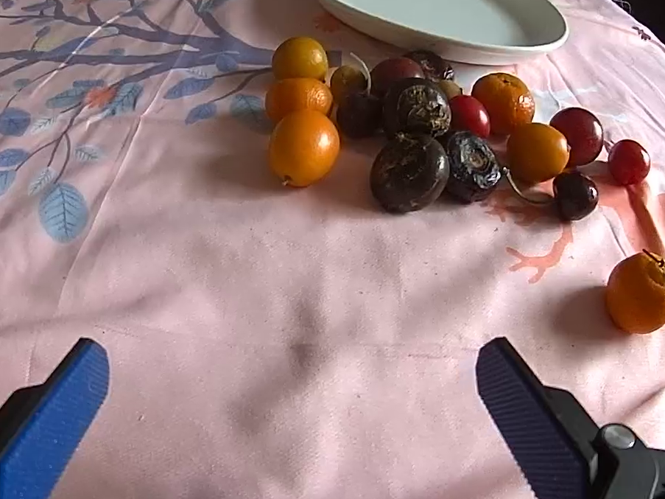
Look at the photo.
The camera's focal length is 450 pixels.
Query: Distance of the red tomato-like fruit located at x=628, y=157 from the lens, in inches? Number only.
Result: 9.3
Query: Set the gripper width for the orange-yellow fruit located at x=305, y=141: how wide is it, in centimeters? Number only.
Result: 4.0
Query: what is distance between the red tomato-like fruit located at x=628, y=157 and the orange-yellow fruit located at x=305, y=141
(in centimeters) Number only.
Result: 21.6
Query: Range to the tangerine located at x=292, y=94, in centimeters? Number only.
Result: 24.7
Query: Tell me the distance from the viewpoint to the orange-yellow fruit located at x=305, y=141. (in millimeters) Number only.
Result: 222
